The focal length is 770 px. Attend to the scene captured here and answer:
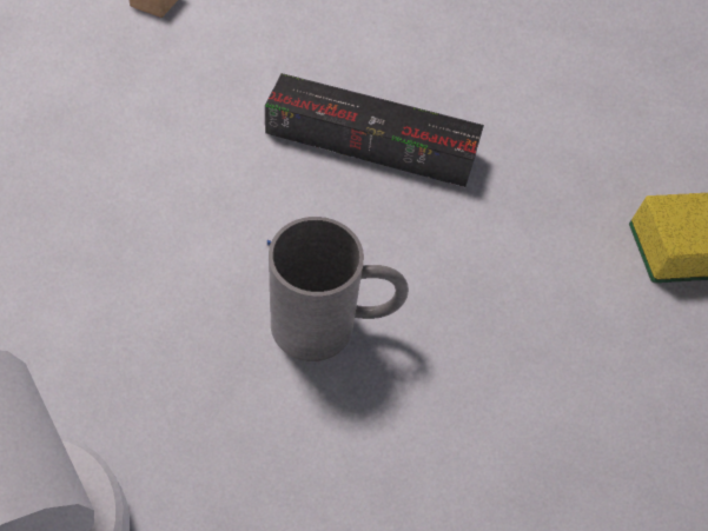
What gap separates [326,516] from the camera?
0.533m

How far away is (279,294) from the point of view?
0.532m

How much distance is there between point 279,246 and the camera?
549mm

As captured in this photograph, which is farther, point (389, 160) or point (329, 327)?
point (389, 160)

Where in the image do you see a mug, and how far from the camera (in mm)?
(322, 269), 600 mm

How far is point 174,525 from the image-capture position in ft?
1.707

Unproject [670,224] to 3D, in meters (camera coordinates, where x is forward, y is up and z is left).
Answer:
(0.645, 0.034, -0.258)

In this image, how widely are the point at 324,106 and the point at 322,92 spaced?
18 millimetres

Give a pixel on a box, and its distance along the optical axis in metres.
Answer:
(372, 128), 0.683 metres

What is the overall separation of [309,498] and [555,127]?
42.9cm

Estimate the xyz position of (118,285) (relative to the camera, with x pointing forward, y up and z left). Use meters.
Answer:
(0.619, -0.016, 0.193)

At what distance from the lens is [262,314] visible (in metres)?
0.615

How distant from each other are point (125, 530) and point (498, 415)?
28.0 centimetres

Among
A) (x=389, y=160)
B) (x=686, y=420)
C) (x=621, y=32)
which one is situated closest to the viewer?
(x=686, y=420)

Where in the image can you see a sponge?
(706, 236)

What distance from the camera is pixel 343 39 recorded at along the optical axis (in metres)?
0.800

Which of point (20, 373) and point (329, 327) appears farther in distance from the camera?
point (329, 327)

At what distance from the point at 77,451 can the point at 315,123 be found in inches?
13.67

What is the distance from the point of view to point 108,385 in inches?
22.50

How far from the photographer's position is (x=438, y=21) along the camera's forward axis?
2.708 ft
